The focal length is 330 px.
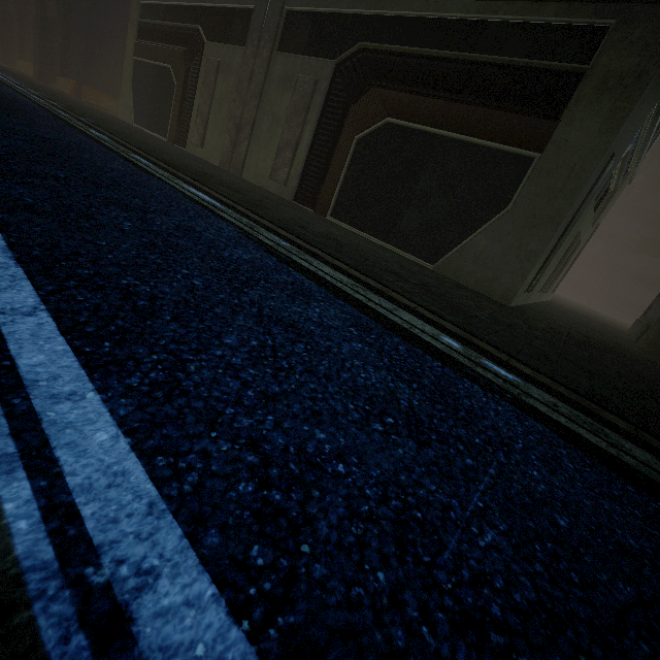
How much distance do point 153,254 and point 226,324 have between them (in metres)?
1.13

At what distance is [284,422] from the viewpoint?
4.82 feet

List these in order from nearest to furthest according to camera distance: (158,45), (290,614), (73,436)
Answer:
(290,614) < (73,436) < (158,45)

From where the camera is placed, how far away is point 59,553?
779 millimetres

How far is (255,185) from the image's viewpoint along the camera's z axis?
41.3ft

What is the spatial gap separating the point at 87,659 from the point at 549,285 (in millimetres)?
15291

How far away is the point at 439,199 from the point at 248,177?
8.09 m

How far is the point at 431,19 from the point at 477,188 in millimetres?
4707

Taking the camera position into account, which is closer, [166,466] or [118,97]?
[166,466]

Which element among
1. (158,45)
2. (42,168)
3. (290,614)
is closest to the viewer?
(290,614)

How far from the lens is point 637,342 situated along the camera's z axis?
1296cm

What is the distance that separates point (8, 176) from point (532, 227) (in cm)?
892

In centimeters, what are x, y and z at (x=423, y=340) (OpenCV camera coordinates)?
(92, 11, 327)

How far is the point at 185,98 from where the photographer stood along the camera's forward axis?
1551cm

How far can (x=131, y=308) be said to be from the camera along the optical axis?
183 centimetres

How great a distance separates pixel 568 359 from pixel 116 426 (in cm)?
571

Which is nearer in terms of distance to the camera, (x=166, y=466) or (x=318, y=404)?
(x=166, y=466)

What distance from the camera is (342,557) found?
102cm

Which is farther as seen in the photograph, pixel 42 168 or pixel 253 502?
pixel 42 168

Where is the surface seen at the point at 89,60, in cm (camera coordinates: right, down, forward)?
(-1636, -1832, 2242)

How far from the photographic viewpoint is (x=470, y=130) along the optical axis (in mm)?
8188

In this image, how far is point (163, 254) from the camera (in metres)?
2.75

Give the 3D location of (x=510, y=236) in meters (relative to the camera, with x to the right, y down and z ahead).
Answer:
(4.31, -2.22, 7.86)
